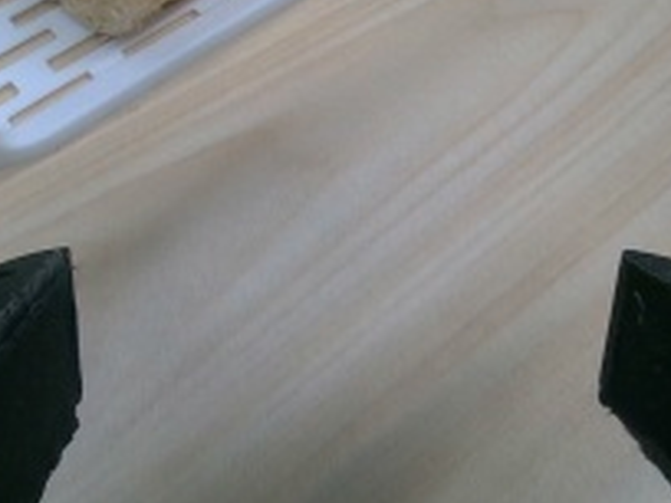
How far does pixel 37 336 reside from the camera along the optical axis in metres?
0.081

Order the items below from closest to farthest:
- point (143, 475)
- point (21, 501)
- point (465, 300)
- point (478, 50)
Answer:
point (21, 501), point (143, 475), point (465, 300), point (478, 50)

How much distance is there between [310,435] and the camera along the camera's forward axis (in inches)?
5.37

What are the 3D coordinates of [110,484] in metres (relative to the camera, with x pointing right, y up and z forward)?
(-0.042, -0.043, 0.129)

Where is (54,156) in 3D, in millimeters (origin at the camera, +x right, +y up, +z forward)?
(-64, 22, 159)

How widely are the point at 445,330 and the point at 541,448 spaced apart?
0.093 feet

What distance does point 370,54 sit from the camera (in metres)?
0.178

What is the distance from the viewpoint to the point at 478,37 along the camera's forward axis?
0.600ft

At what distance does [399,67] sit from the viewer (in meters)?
0.177

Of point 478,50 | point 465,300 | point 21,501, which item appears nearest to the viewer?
point 21,501

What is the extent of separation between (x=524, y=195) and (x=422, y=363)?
4.7cm

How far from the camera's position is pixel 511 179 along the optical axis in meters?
0.165

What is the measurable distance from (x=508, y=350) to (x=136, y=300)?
7.6cm

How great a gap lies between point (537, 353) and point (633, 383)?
54 mm

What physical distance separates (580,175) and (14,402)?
0.133 metres

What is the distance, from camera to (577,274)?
156 millimetres

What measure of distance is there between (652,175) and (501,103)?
0.124 ft

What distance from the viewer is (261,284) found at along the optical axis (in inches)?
5.87

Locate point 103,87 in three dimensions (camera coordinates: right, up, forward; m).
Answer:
(-0.055, 0.039, 0.164)

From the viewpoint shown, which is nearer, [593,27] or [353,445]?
[353,445]

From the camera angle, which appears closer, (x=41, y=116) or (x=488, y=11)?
(x=41, y=116)

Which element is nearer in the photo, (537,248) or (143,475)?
(143,475)

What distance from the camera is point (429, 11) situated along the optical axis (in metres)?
0.186
